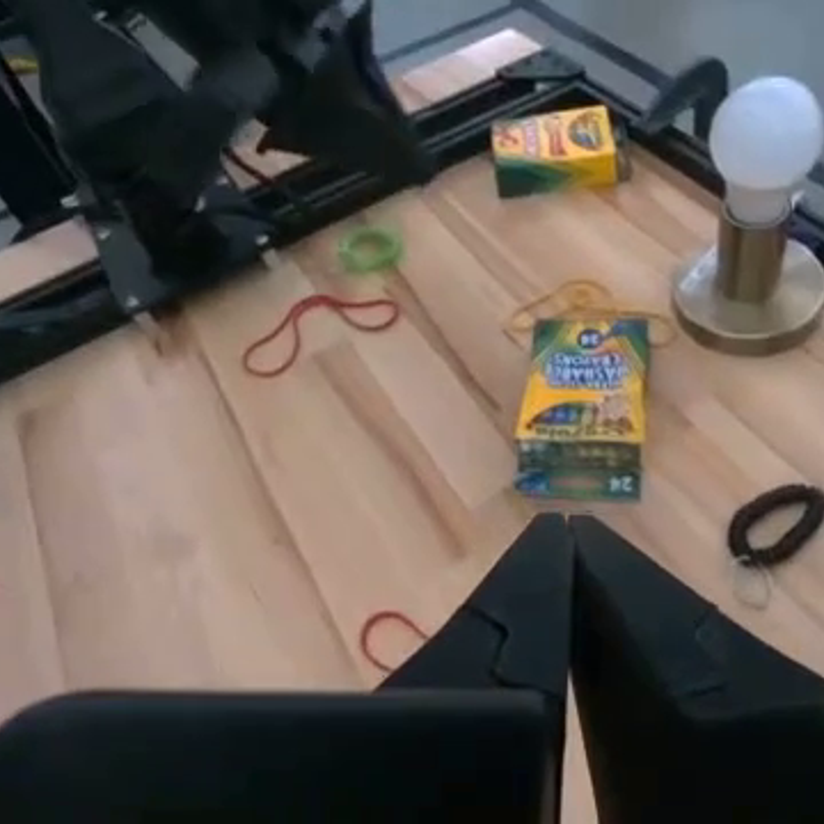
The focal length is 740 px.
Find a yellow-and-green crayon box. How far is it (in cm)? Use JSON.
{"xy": [555, 149], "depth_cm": 58.7}
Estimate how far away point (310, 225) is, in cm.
61.3
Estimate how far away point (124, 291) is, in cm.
56.3
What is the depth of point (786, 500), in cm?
39.2
